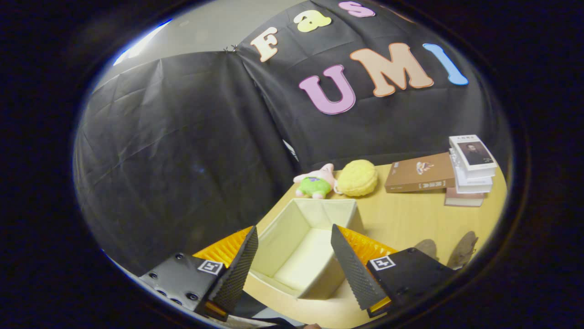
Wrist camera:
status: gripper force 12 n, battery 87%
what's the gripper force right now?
12 n
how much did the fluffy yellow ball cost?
can't tell from the photo
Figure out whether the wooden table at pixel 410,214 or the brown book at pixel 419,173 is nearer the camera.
the wooden table
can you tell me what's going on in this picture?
a two-fingered gripper is reaching toward an open cream box on a table with a plush toy, a fluffy yellow ball and some books, in front of black cloth with colorful letters.
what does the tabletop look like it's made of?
light wood, it seems
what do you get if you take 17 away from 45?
45 minus 17 is 28.
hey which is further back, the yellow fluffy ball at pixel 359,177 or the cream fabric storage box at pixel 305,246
the yellow fluffy ball
